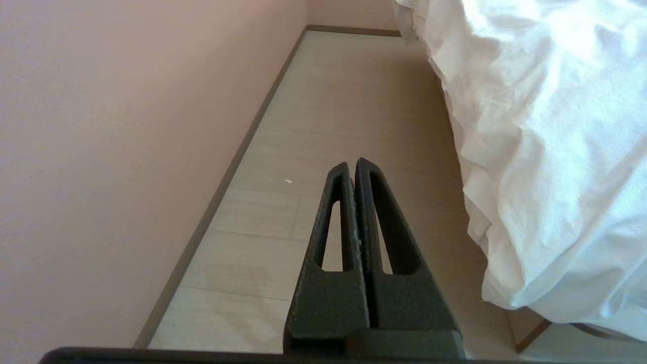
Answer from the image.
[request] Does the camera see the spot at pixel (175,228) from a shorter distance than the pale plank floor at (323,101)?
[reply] yes
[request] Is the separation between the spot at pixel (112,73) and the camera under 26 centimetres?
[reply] no
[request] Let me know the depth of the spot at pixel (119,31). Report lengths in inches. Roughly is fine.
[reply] approx. 22 inches
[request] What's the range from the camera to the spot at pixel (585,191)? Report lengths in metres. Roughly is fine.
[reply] approx. 0.38 metres
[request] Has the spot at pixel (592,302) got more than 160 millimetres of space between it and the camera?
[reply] yes
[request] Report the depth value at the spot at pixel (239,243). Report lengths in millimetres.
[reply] approx. 960 millimetres
